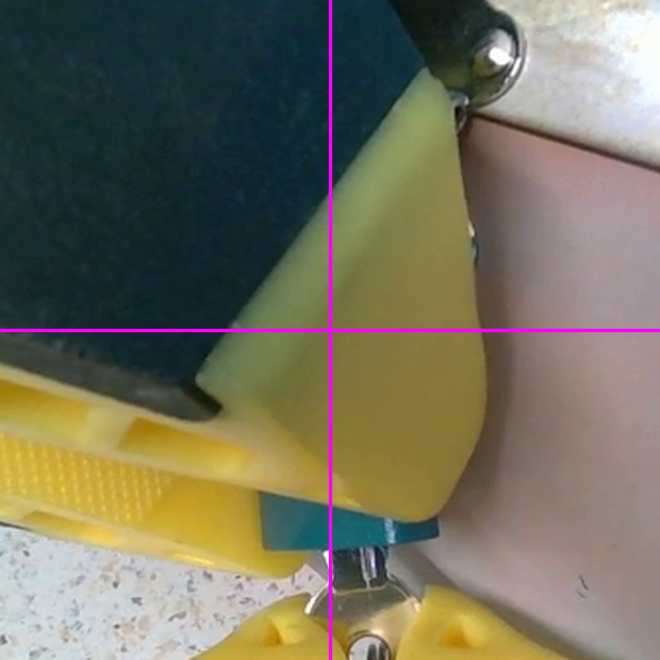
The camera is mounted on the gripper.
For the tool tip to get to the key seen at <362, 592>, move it 2 millimeters left, 8 millimeters up and 1 millimeter forward.
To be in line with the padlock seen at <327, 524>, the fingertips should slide 6 millimeters left.
